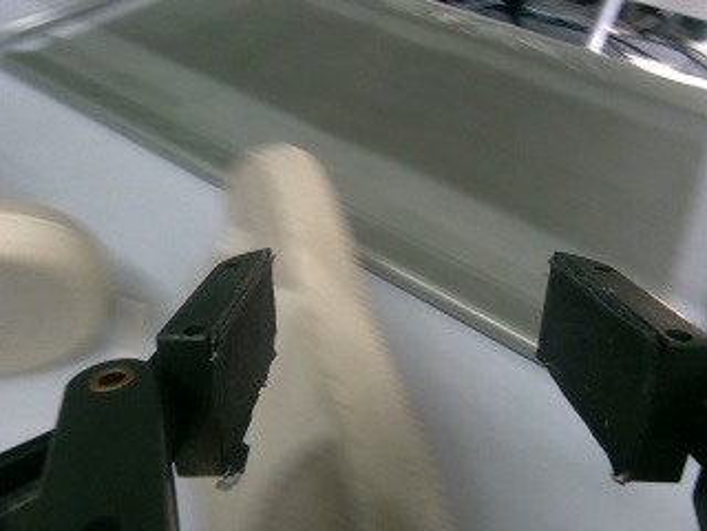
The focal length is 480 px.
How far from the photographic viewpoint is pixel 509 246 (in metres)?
0.24

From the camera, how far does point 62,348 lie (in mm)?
178

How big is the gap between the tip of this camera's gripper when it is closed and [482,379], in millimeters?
102

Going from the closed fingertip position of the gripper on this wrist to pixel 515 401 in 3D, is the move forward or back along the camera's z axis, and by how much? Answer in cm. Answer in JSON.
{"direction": "forward", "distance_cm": 7.8}

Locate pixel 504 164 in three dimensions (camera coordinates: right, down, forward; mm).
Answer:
(88, -58, 277)

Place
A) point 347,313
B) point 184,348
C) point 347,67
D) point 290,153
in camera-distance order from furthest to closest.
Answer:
point 347,67 → point 290,153 → point 347,313 → point 184,348

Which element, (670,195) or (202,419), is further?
(670,195)

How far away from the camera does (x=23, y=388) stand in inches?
7.28

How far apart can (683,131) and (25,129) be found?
1.340ft

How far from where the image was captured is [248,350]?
3.27 inches

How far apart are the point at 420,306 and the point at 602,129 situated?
186mm

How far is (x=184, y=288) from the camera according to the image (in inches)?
8.56

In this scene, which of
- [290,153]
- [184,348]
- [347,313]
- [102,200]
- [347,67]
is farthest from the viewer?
[347,67]

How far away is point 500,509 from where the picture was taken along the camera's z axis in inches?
6.50

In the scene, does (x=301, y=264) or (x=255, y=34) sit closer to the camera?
(x=301, y=264)

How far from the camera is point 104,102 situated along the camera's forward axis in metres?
0.30

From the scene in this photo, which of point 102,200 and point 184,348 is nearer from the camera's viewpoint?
point 184,348

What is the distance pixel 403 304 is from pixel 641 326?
0.482ft

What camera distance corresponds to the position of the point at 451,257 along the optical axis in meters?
0.23

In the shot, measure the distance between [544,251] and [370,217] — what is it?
8.9 centimetres

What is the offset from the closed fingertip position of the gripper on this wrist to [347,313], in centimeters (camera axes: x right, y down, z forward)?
(-1.2, 0.3, 0.9)

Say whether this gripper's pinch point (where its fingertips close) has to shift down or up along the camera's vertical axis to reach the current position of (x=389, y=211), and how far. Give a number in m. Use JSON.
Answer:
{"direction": "up", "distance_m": 0.037}

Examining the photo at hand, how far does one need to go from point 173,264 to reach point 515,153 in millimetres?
202

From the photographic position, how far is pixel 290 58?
13.49 inches

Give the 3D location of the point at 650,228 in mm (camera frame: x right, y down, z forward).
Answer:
(157, -19, 249)

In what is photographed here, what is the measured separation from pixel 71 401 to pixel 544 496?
6.38 inches

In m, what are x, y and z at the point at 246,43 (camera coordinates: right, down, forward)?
(-0.079, -0.164, 0.355)
